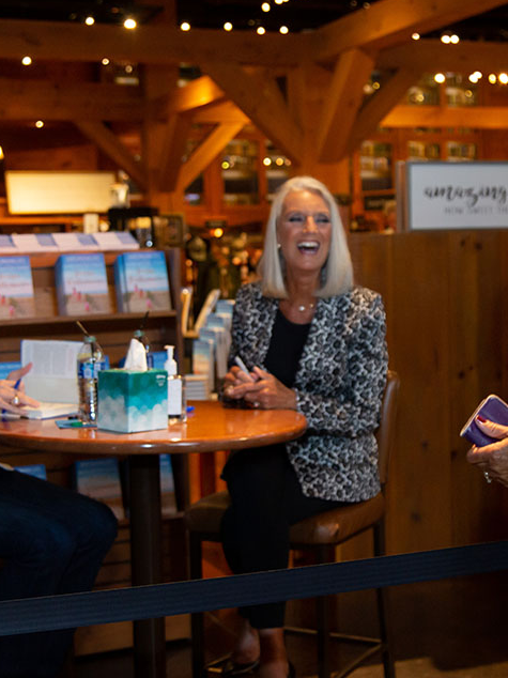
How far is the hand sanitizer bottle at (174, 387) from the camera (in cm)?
260.4
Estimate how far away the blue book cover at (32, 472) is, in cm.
371.9
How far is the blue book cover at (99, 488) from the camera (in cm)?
381.1
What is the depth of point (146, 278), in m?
3.816
